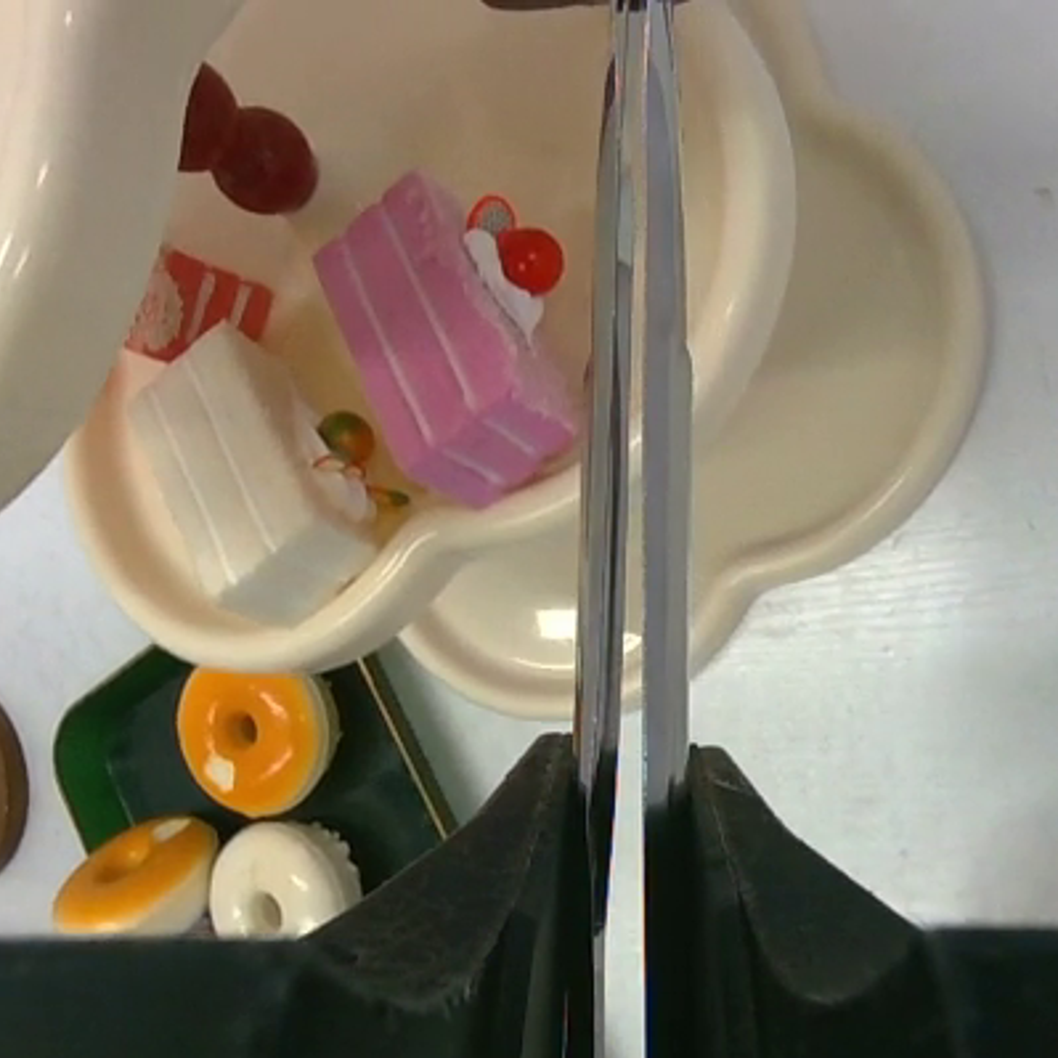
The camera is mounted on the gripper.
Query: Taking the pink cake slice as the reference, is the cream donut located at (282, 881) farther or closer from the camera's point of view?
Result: farther
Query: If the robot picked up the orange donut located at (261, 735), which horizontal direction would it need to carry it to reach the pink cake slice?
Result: right
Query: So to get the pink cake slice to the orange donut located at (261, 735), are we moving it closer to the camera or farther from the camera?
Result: farther
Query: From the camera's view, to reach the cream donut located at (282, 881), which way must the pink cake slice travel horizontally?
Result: left
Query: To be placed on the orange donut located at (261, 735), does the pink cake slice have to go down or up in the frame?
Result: down
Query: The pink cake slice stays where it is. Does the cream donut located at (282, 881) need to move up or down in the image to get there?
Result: up
